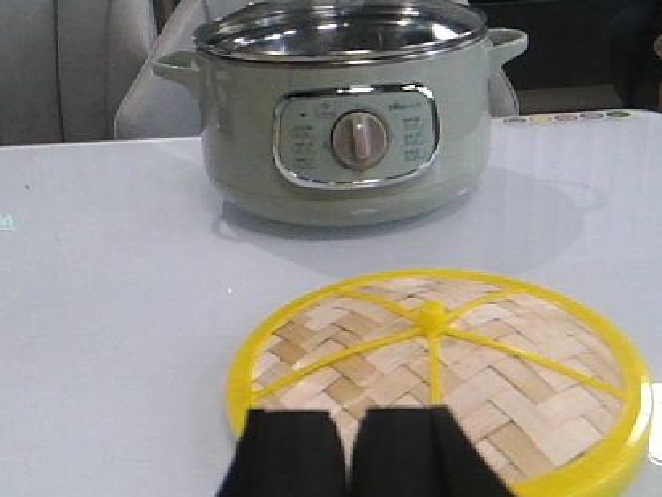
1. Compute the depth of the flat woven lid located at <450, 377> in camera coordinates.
Approximately 38.0 centimeters
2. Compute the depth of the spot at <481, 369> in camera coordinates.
Approximately 38.4 centimeters
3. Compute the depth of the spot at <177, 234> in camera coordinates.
Approximately 63.9 centimeters
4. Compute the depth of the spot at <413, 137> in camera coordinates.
Approximately 56.8 centimeters
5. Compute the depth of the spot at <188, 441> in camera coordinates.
Approximately 40.4 centimeters
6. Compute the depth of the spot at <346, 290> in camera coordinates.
Approximately 48.8 centimeters
